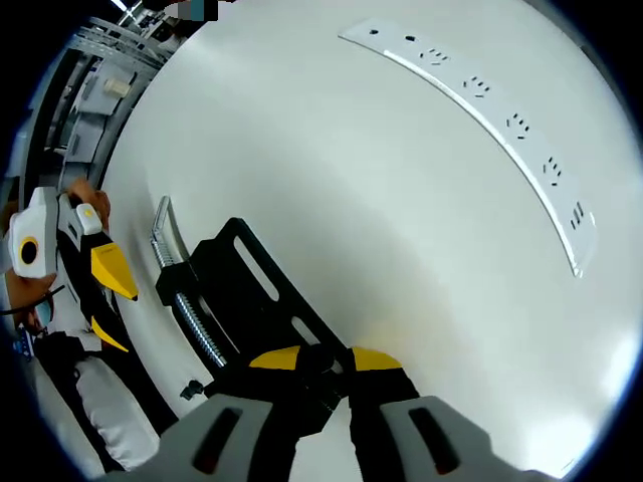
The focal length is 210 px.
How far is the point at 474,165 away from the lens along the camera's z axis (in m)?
0.102

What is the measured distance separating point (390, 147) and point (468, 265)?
0.285 ft

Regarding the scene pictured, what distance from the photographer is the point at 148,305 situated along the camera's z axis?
0.208m

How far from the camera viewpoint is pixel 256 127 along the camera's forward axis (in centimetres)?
14.7

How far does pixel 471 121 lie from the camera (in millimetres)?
99

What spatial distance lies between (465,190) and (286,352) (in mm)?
137

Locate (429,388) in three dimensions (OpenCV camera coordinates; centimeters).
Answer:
(7.2, 9.7, 11.1)

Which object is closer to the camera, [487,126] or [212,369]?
[487,126]

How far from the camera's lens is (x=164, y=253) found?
13.6cm

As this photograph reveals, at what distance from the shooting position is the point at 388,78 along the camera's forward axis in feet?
0.377

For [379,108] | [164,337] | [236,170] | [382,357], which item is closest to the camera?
[382,357]

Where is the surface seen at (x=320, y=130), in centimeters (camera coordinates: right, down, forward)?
(-0.3, -8.2, 13.1)

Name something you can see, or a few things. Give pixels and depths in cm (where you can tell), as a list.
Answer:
- vise (242, 282): 13.6 cm
- table (482, 100)

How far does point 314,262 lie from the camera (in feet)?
0.438

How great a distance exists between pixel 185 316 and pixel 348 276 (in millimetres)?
120

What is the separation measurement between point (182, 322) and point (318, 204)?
180mm

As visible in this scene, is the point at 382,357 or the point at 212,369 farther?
the point at 212,369

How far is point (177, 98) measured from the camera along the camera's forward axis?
0.193 meters
